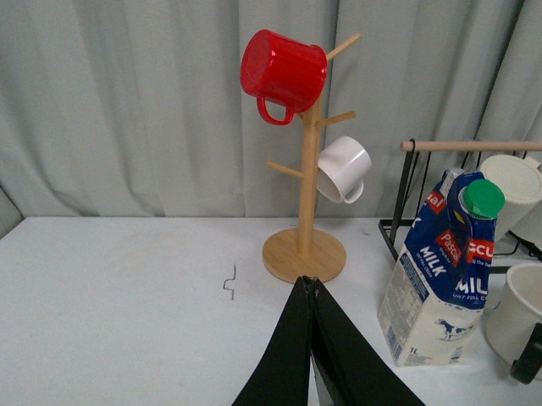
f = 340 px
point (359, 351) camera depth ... 69 millimeters
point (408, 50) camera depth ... 440 millimeters
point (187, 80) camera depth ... 456 millimeters
